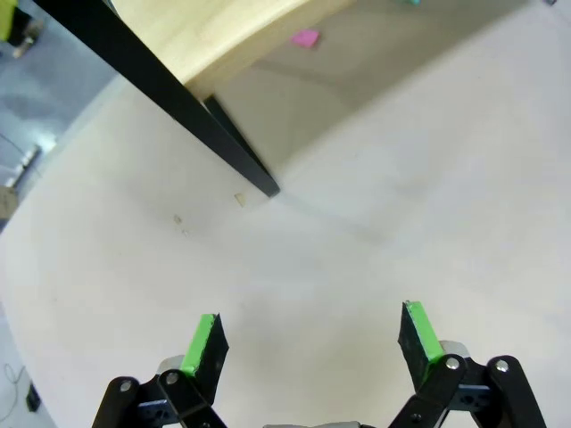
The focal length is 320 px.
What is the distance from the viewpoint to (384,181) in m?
0.241

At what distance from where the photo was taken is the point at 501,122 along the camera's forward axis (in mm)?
228

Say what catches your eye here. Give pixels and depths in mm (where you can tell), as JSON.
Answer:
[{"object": "pink scrap", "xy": [305, 37]}, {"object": "leg", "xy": [179, 117], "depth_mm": 110}]

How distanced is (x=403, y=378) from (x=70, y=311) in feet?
1.074

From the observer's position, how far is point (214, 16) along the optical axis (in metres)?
0.100

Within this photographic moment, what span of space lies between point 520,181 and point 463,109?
7.8cm

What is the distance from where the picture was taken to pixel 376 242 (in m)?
0.237

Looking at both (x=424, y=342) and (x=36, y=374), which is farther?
(x=36, y=374)

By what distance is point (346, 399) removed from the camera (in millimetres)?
225

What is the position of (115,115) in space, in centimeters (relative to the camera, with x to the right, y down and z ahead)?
(-18.6, -11.2, 30.1)

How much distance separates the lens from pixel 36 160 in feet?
4.745

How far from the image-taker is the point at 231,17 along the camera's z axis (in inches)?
3.89

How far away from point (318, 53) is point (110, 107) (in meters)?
0.228

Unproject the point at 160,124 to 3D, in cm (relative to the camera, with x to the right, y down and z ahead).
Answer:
(-12.4, -9.2, 28.6)

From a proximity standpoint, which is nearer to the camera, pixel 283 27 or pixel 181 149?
pixel 283 27

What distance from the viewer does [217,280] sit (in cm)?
25.5

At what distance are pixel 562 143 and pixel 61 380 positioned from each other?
0.577 m

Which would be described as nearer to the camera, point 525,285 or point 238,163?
point 238,163
